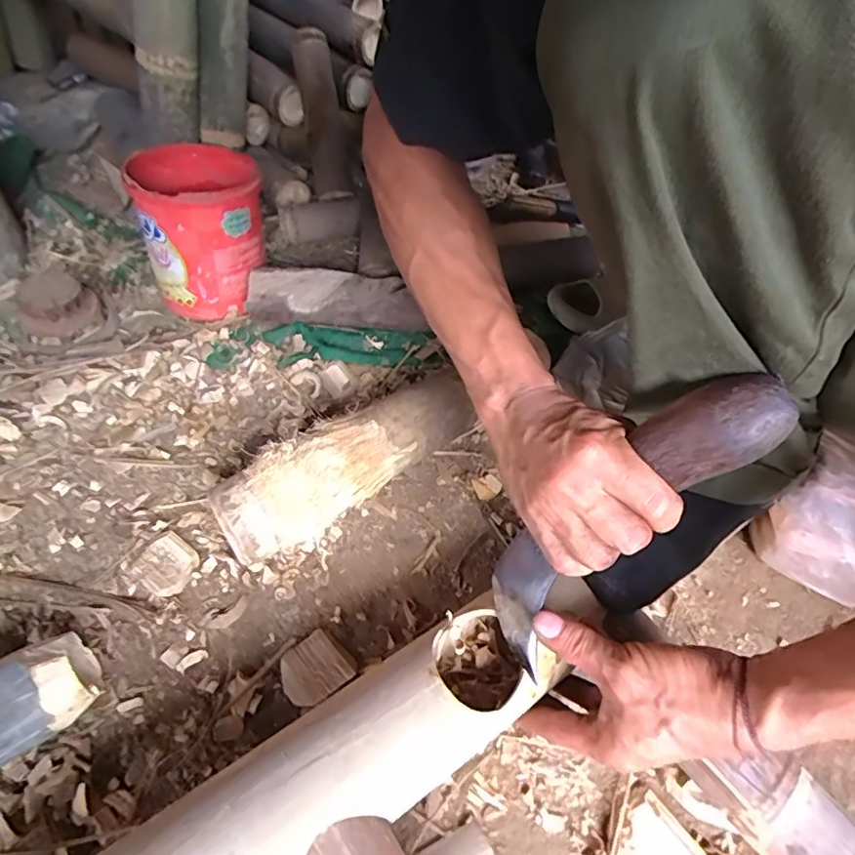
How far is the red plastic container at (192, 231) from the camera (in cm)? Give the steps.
Endpoints: (192, 143), (193, 320)
Physical size ~ 21.5 cm
Size in the image = sqrt((193 - 192)**2 + (320 - 143)**2) = 177 px
Focal length ~ 540 px
Depth = focal length * physical size / size in the image = 540 * 21.5 / 177 = 65.6 cm
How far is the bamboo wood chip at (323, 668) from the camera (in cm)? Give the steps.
Endpoints: (283, 692), (344, 647)
Physical size ~ 5.7 cm
Size in the image = sqrt((344 - 283)**2 + (692 - 647)**2) = 76 px
Depth = focal length * physical size / size in the image = 540 * 5.7 / 76 = 40.5 cm
